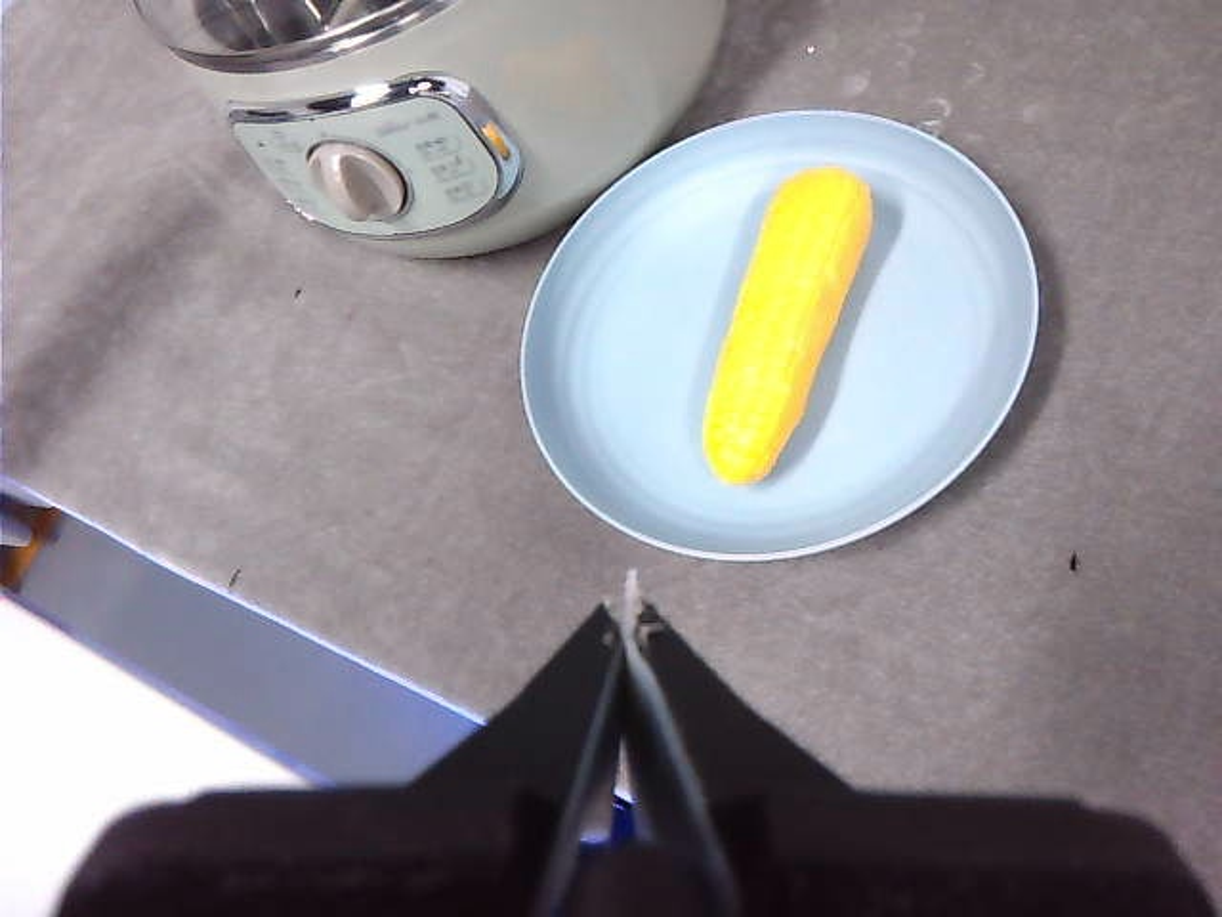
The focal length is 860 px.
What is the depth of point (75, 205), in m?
0.567
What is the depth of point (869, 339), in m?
0.340
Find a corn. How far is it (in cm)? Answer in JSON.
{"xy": [812, 239], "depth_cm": 32.4}
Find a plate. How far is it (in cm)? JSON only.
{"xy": [927, 358], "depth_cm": 32.9}
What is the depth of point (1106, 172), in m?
0.341
